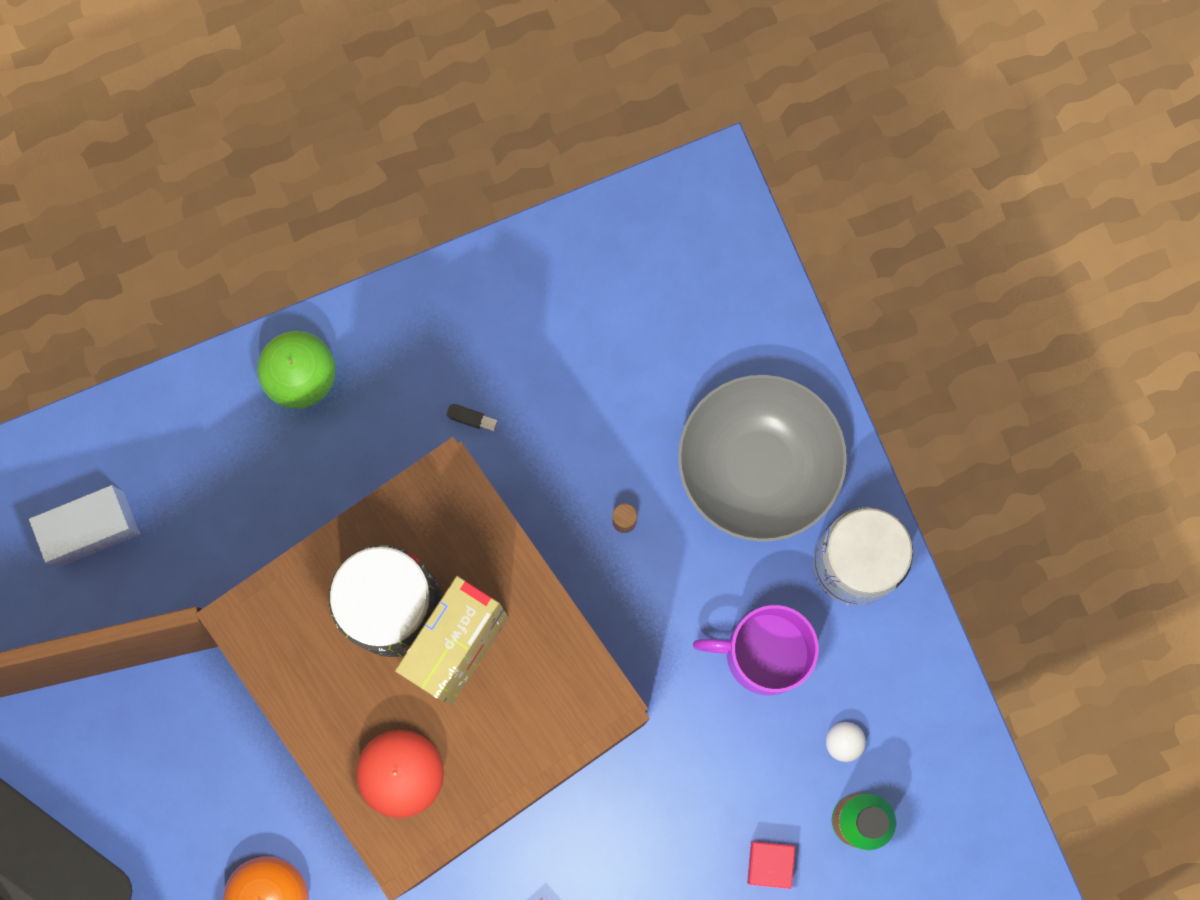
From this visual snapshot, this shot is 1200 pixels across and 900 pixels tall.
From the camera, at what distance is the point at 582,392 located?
2.30 meters

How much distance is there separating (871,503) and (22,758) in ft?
2.96

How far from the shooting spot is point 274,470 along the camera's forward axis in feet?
7.53

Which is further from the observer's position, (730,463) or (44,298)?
(44,298)

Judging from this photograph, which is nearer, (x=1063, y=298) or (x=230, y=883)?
(x=230, y=883)

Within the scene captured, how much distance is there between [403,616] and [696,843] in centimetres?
52.7

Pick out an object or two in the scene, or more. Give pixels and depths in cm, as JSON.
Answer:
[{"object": "block", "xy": [771, 865], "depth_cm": 219.4}, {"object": "cylinder", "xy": [624, 518], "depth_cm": 223.4}]

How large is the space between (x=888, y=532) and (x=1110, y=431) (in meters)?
1.16

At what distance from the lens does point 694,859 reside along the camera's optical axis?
2.24 meters

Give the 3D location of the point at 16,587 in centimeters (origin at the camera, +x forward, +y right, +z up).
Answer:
(227.8, -59.8, -14.1)

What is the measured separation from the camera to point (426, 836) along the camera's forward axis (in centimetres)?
196.2

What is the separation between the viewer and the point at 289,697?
198.0 centimetres

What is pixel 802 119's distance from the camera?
3.27 metres

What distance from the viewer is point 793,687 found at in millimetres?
2163

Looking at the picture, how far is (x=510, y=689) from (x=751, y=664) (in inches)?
14.32

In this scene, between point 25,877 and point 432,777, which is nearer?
point 432,777

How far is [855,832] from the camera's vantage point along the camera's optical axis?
7.001 feet

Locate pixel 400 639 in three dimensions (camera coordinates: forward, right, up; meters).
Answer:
(1.858, -0.167, -0.158)
